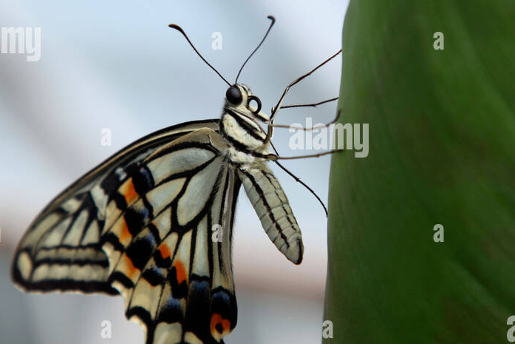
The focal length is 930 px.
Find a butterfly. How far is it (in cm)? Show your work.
Location: (168, 226)
Edge pixels: (107, 292), (340, 50)
Span in the image = √((340 − 107)² + (292 − 50)²) = 336 px
True span ≈ 5.8 cm
Distance from the camera = focal length × true span / span in the image = 930 × 5.8 / 336 = 16.1 cm
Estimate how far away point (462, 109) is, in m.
0.100
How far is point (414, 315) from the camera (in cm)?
10.8
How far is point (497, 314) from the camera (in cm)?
10.7
